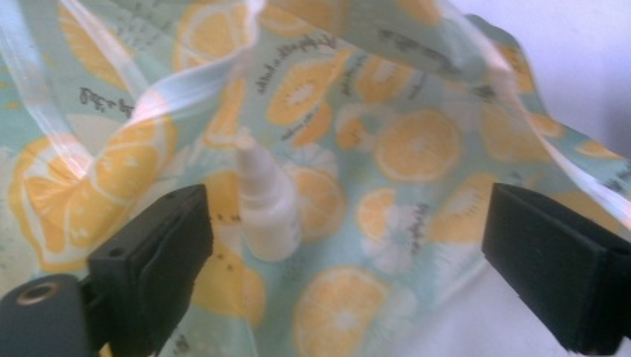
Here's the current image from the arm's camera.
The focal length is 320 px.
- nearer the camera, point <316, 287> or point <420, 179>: Point <316, 287>
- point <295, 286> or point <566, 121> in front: Point <295, 286>
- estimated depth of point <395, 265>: 17 centimeters
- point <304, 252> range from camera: 17 centimeters
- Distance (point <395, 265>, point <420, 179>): 5 centimeters
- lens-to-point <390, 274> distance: 17 centimeters
